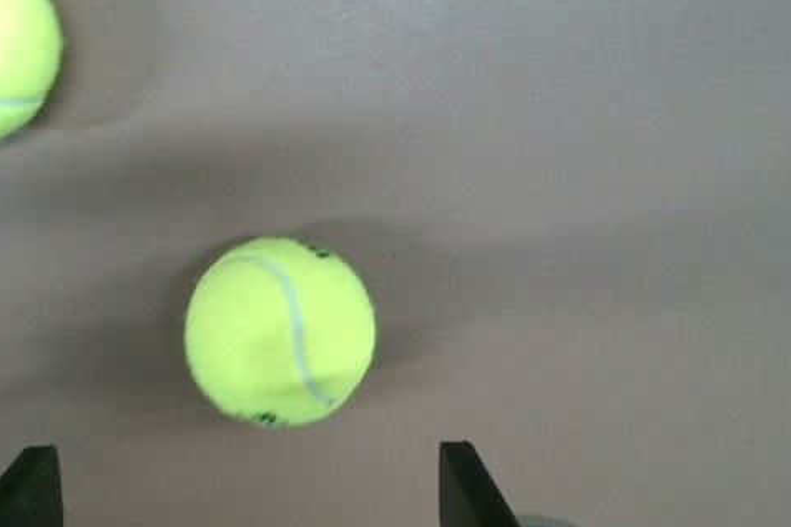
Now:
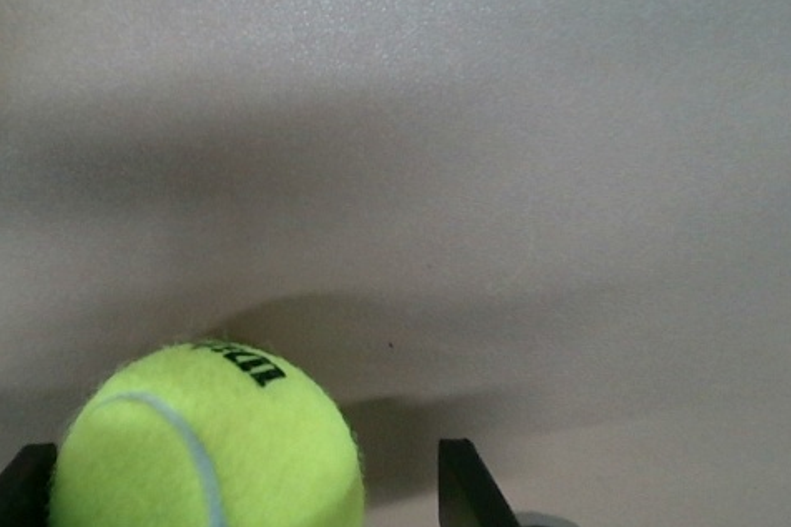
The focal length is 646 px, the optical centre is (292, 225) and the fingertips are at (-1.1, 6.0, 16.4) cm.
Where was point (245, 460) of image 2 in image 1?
[312, 293]
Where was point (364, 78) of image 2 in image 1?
[383, 81]
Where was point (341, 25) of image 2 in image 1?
[371, 47]
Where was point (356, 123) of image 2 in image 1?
[377, 108]
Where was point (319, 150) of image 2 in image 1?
[353, 124]
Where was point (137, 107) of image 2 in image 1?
[239, 92]
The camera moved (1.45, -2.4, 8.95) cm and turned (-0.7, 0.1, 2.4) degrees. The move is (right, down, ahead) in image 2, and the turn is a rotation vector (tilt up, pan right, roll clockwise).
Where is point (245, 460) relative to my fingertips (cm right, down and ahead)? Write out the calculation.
Match in image 1: (312, 293)
Lens distortion: small
Corrected for the turn = (312, 293) rotated by (0.7, -0.1, -2.4) degrees = (314, 284)
Parallax in y = 284 - 460 = -176 px
Pixels from centre = 284 - 225 = 59 px
Depth = (focal length * move down - pixels from centre * move ahead) / parallax = (646 * (-2.4) - 59 * 8.95) / (-176) = (-1550.4 - 528.05) / (-176) = -2078.45 / (-176) = 11.8 cm
Right of the camera = (x - centre x) * depth / focal length = (245 - 292) * 11.8 / 646 = -0.9 cm
Down from the camera = (y - centre y) * depth / focal length = (460 - 225) * 11.8 / 646 = 4.3 cm
From the fingertips = (right, down, depth) - fingertips = (-0.9, 4.3, 11.8) - (-1.1, 6.0, 16.4) = (0.2, -1.7, -4.6) cm
If I closed now, would that point be between the fingertips? no
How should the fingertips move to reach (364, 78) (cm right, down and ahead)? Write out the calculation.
Match in image 1: (383, 81)
Lens distortion: small, but there's too little parallax to triangulate reliably
Estimated depth ≈ 15.1 cm
Right of the camera = (x - centre x) * depth / focal length = (364 - 292) * 15.1 / 646 = 1.7 cm
Down from the camera = (y - centre y) * depth / focal length = (78 - 225) * 15.1 / 646 = -3.4 cm
From the fingertips = (right, down, depth) - fingertips = (1.7, -3.4, 15.1) - (-1.1, 6.0, 16.4) = (2.8, -9.4, -1.3) cm
If I closed now, would that point be between the fingertips? no
